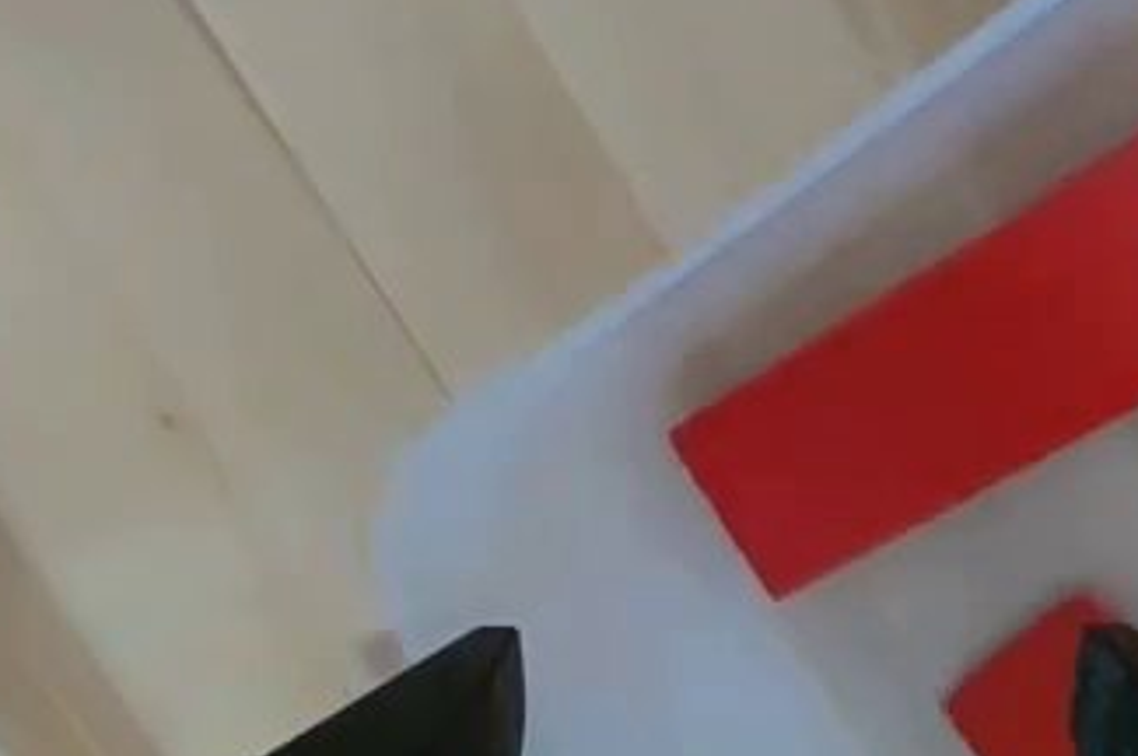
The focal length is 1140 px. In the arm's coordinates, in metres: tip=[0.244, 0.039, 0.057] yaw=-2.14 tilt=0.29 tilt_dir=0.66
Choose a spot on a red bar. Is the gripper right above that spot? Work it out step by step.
Red bar: pixel (1034, 327)
Spot straight below the gripper: (867, 532)
Error right in the image ~ 0.020 m
Error up in the image ~ 0.028 m
Image right, in the arm's axes = (cos(yaw), sin(yaw)) = (cos(-2.14), sin(-2.14)) = (-0.539, -0.842)
Image up, in the arm's axes = (-sin(yaw), cos(yaw)) = (0.842, -0.539)
Move = error right * image right + error up * image up = 0.020 * (-0.539, -0.842) + 0.028 * (0.842, -0.539) = (0.013, -0.032) m
Target = tip + move = (0.244, 0.039) + (0.013, -0.032) = (0.257, 0.007) m
Length of the move = sqrt(0.013**2 + (-0.032)**2) = 0.035 m
Lined up (within 0.02 m)? 0.035 >= 0.02, so no
